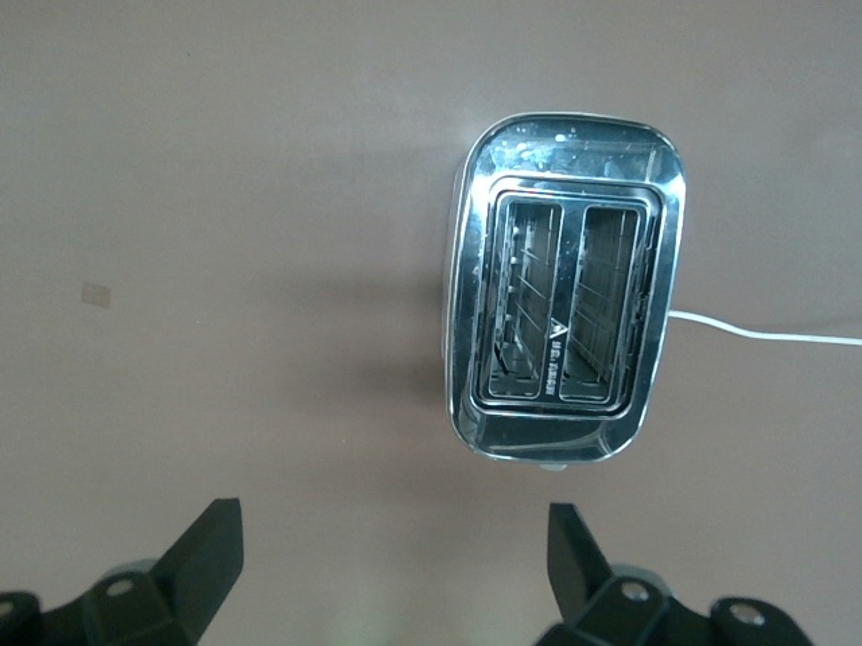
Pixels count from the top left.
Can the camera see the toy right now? no
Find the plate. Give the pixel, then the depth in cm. I can't spot any plate.
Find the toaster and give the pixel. (x=565, y=304)
